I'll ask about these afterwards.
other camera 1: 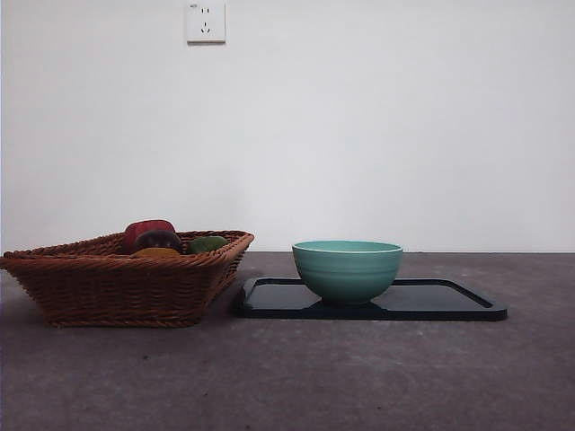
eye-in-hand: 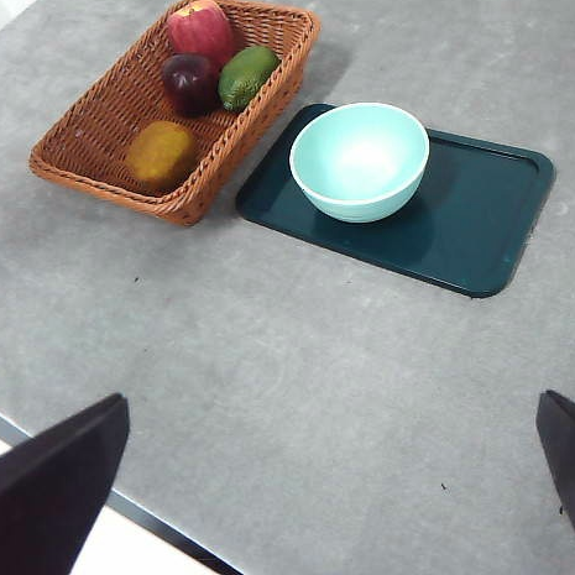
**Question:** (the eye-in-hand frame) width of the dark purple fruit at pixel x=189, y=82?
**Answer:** 2.1 in

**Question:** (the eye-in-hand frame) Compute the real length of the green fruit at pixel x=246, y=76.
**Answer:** 2.9 in

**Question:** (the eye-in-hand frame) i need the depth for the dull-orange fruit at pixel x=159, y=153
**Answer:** 20.6 in

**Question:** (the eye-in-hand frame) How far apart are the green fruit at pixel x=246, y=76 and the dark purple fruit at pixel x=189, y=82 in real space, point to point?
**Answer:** 2.3 in

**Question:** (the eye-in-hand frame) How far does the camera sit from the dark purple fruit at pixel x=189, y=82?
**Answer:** 22.2 in

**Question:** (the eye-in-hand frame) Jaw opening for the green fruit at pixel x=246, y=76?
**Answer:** 1.7 in

